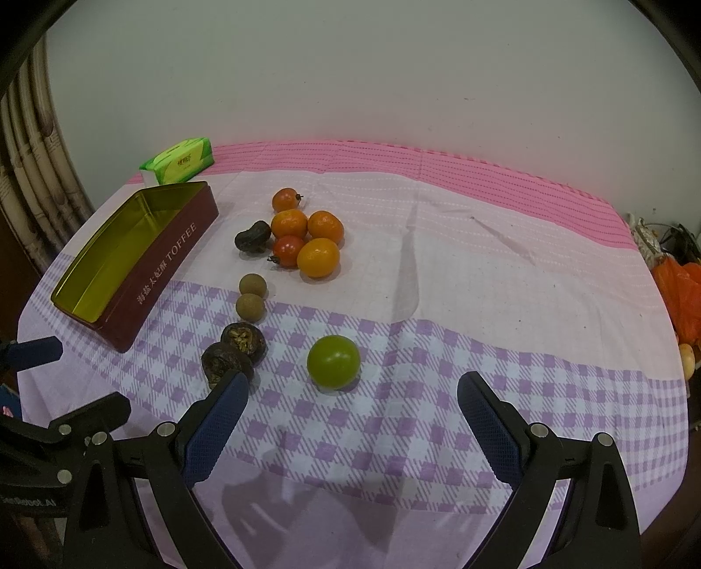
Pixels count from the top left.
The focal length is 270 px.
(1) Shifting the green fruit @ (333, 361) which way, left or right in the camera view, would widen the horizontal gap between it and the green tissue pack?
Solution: right
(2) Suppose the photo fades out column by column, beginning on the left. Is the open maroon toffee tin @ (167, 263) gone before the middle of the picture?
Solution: yes
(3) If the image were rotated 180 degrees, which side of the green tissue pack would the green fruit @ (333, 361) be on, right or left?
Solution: left
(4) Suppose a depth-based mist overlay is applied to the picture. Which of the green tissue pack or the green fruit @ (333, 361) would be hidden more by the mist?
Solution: the green tissue pack
